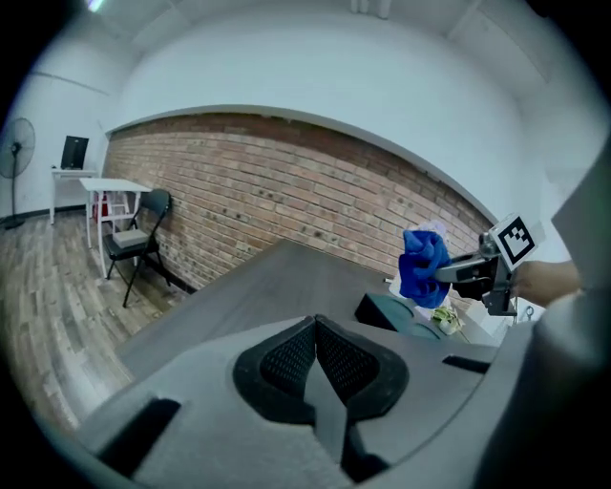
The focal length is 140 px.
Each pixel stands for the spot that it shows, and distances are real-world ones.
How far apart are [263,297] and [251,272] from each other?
0.342 feet

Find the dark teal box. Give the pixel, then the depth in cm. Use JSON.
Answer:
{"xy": [396, 309], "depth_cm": 28.9}

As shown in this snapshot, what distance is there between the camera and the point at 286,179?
2.524 feet

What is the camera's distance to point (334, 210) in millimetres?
781

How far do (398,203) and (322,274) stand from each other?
62.1cm

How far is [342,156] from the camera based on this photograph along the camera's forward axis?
0.717m

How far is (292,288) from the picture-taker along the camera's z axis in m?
0.373

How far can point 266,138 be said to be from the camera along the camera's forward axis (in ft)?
2.396

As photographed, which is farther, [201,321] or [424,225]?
[424,225]

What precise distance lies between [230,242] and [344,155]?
87.0 centimetres

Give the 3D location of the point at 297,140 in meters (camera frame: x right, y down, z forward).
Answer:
(-0.065, -0.596, 0.720)

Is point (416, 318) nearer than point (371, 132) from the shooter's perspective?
Yes

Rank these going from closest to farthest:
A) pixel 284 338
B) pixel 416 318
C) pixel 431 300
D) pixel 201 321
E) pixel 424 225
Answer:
pixel 284 338 < pixel 201 321 < pixel 431 300 < pixel 416 318 < pixel 424 225

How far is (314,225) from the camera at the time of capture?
0.807 meters

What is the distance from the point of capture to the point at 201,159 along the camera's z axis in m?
0.782

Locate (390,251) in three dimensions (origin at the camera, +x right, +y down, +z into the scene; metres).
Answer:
(0.492, 0.041, 0.796)

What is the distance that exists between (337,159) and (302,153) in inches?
7.90

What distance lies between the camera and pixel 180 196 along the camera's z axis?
849mm
